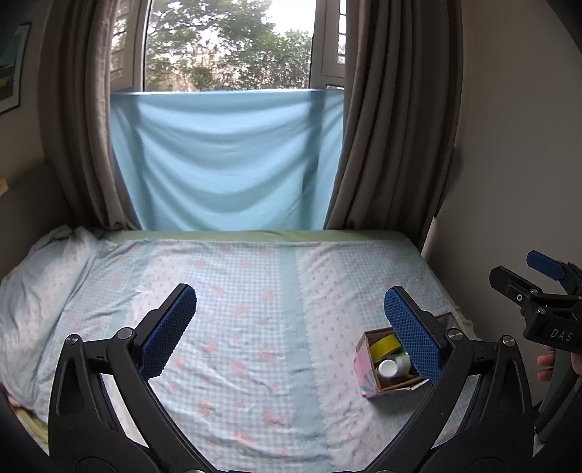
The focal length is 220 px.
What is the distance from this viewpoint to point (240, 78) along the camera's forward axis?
871 mm

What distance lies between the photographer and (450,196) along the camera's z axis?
0.894 metres

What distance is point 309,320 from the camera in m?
0.645

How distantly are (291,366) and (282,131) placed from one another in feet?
3.132

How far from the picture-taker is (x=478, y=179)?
70.1 centimetres

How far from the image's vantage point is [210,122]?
0.940m

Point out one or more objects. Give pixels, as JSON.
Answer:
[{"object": "pillow", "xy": [44, 277]}]

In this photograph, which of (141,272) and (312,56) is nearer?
(141,272)

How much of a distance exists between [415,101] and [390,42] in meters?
0.291

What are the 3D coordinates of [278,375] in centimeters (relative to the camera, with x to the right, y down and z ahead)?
(-3.3, 40.1, 48.6)

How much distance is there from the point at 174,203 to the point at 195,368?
2.992 feet

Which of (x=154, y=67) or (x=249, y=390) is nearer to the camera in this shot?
(x=249, y=390)

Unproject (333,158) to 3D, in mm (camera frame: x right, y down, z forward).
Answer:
(210, -323, 1085)

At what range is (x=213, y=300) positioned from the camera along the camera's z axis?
0.674 meters

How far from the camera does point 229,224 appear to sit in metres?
1.222

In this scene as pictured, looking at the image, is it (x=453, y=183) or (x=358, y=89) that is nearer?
(x=358, y=89)

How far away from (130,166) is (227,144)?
57.9cm

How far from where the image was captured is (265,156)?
3.472 feet
